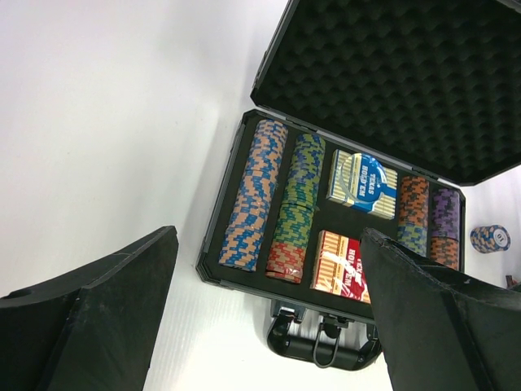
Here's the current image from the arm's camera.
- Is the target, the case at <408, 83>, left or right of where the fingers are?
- Right, I think.
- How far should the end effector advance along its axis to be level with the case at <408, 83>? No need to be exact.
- The case at <408, 83> is 23 centimetres ahead.
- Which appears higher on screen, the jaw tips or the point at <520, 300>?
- In the shot, the jaw tips appear higher than the point at <520, 300>.
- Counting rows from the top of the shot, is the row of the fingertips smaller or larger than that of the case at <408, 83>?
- The row number is larger for the fingertips.
